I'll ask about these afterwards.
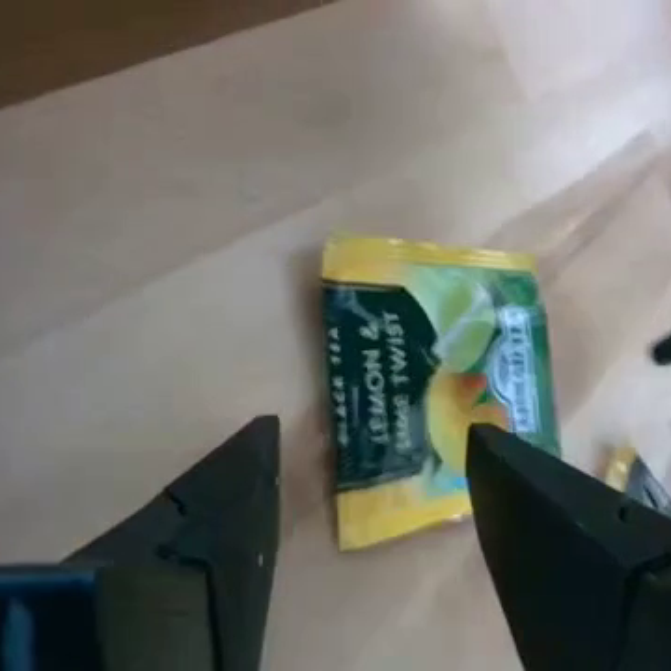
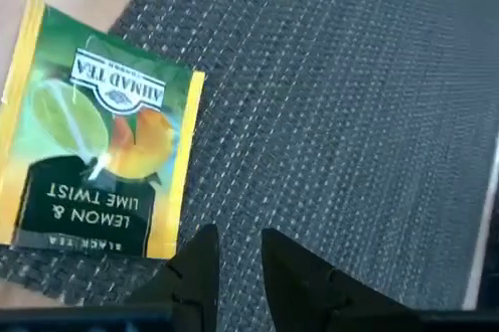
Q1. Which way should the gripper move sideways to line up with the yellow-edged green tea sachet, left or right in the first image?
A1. right

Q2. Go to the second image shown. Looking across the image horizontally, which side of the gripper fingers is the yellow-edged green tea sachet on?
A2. left

